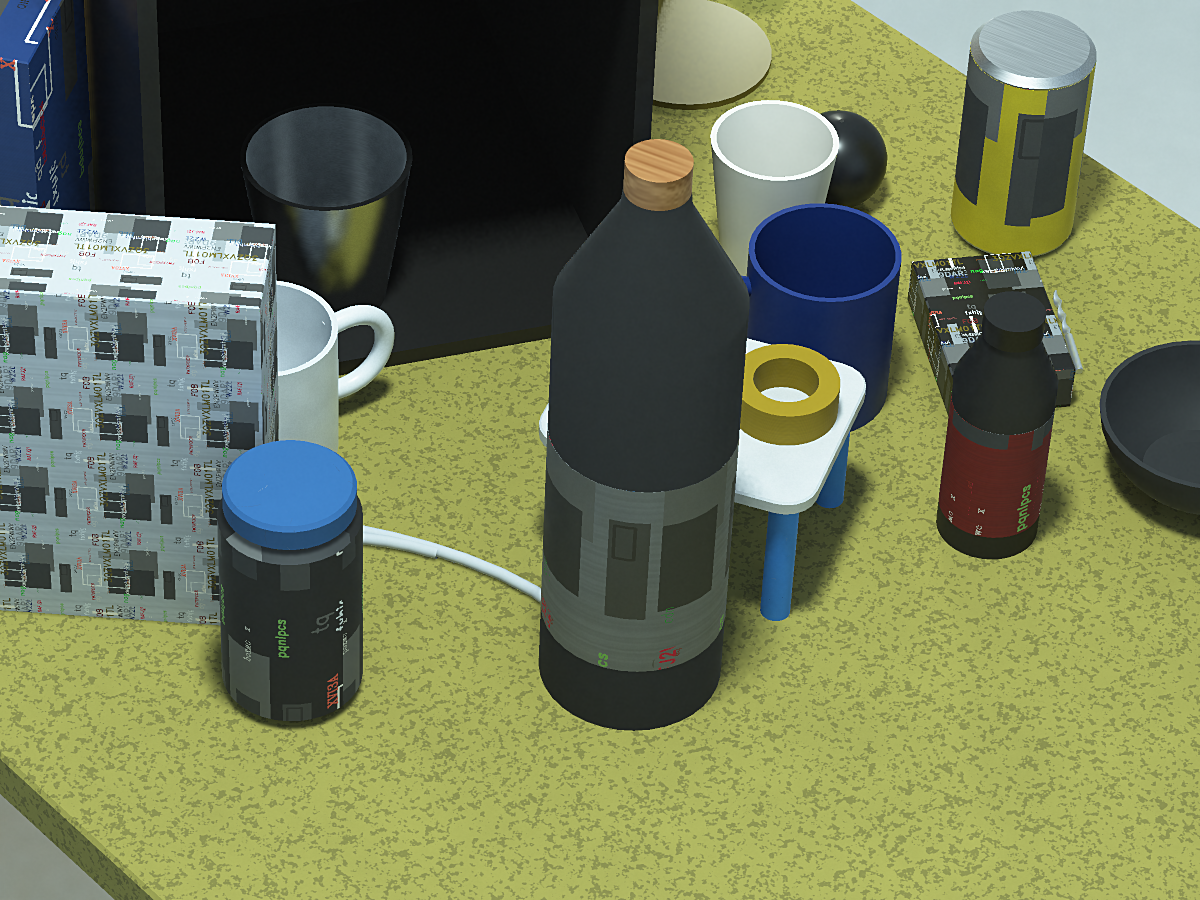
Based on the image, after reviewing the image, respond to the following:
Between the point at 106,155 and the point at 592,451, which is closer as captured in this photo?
the point at 592,451

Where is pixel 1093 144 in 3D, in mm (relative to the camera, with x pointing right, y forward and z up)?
(402, 3558, 249)

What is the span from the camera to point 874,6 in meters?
3.685

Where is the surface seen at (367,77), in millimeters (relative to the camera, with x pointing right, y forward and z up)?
(-129, 2420, 206)

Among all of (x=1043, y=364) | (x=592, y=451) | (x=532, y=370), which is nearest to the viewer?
(x=592, y=451)

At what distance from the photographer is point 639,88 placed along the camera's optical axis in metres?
2.182

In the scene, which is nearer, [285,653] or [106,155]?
[285,653]

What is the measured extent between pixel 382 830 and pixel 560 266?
40.4 centimetres

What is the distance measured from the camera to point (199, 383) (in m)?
2.007

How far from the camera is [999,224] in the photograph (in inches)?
91.34

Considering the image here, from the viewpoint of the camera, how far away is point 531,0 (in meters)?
2.352

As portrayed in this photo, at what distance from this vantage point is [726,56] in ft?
8.052

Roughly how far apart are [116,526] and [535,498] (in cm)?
22.9

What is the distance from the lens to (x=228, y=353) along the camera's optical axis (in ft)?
6.540

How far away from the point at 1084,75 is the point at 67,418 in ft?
1.907

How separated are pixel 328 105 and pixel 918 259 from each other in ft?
1.082

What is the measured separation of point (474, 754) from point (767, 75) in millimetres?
550

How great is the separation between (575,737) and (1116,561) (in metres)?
0.298

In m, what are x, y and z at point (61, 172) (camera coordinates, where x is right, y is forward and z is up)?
(-0.274, 2.225, 0.141)

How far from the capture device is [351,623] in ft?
6.690

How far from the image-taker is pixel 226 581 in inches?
79.54

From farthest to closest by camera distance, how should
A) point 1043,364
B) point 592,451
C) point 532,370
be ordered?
point 532,370, point 1043,364, point 592,451
